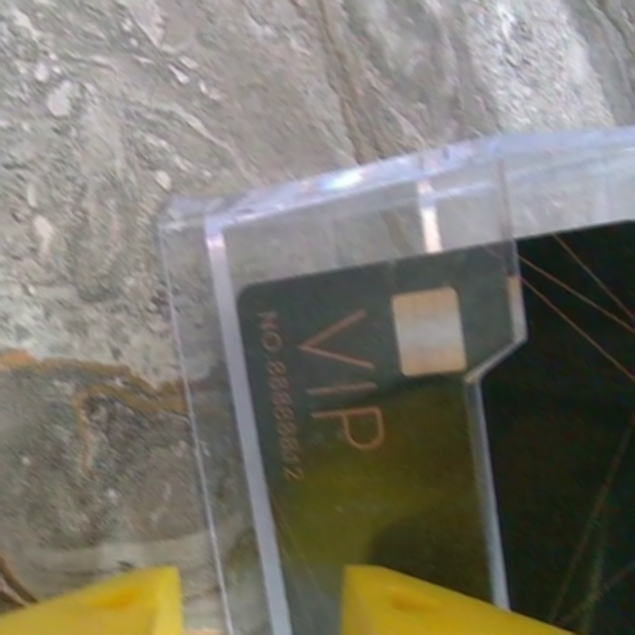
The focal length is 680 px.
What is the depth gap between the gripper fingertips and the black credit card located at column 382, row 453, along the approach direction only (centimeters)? 0.8 cm
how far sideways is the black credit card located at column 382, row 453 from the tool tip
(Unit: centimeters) Right: 1.6 cm
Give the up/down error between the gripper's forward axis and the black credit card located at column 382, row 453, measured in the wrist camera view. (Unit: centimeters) Up: 2.0 cm
